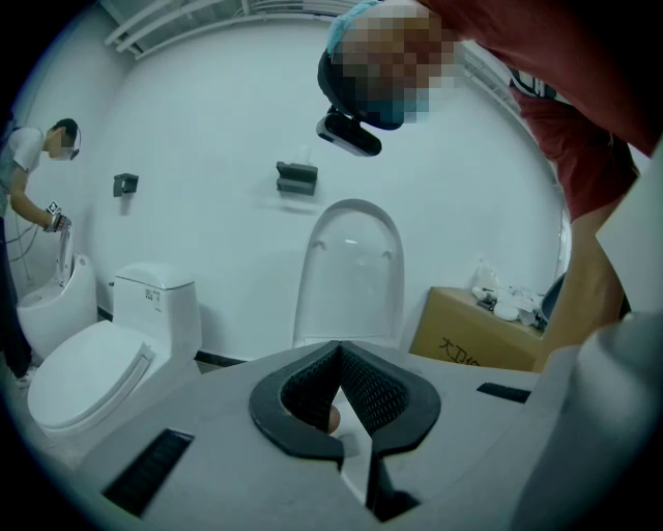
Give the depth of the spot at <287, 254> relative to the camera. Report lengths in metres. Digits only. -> 0.695
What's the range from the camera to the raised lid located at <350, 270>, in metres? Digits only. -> 0.536
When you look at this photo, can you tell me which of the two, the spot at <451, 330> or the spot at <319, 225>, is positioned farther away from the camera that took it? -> spot at <451, 330>
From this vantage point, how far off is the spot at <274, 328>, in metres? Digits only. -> 0.752
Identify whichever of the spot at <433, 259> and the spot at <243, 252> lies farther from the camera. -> spot at <433, 259>
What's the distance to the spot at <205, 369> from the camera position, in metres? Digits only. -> 0.632
